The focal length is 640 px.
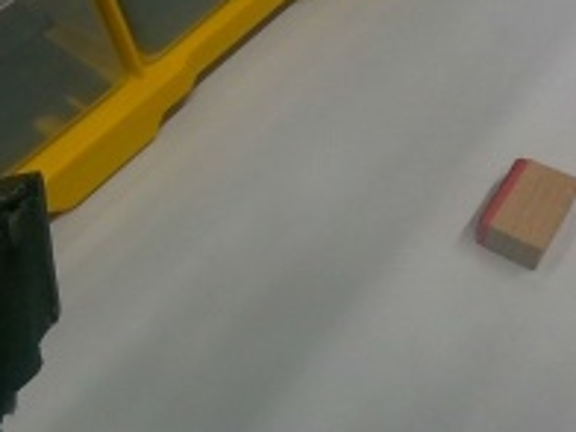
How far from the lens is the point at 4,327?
77 millimetres

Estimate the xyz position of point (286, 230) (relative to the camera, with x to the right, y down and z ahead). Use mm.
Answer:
(0, 5, 252)

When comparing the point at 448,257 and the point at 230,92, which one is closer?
the point at 448,257

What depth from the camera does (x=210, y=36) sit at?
11.29 inches

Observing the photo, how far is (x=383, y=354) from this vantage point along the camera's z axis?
21.9 centimetres

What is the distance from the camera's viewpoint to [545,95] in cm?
27.2

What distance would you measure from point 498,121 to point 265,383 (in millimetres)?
145

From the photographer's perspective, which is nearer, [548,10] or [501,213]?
[501,213]

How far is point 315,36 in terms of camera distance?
0.311m

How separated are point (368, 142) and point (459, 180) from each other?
42 mm

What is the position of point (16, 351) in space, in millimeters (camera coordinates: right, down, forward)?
(-33, 16, 79)

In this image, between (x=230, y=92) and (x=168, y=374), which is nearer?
(x=168, y=374)

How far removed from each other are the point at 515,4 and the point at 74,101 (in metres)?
0.213

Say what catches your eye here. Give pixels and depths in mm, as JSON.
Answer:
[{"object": "wooden block", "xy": [527, 210], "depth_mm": 225}]

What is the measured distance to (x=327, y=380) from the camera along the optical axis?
0.711 feet

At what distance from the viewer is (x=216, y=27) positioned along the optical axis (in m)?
0.289

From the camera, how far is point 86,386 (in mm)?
227
